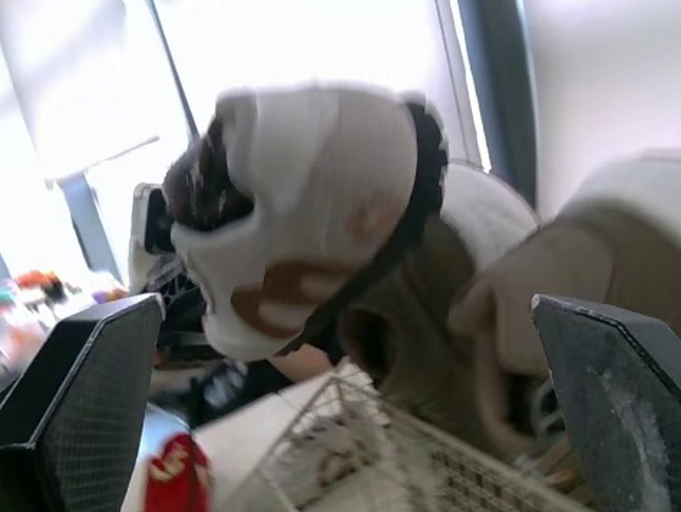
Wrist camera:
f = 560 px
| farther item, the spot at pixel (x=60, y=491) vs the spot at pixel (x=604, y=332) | The spot at pixel (x=604, y=332) |
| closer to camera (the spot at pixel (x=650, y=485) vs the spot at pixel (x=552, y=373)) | The spot at pixel (x=650, y=485) |
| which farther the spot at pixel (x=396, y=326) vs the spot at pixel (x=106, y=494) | The spot at pixel (x=396, y=326) |
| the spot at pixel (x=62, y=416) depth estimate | 6.3 centimeters |
